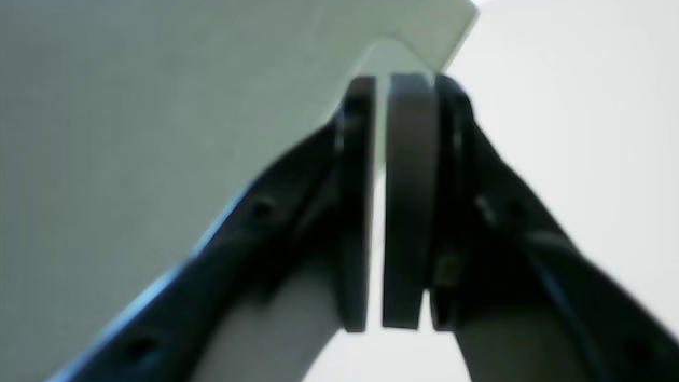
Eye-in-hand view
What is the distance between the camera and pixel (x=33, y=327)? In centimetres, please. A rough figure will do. 55 centimetres
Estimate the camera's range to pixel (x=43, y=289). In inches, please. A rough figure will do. 22 inches
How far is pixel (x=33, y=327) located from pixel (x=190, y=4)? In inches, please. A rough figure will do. 13 inches
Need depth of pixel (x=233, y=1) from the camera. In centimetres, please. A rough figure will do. 59 centimetres
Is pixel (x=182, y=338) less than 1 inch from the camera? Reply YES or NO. NO
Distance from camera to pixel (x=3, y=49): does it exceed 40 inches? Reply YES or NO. NO
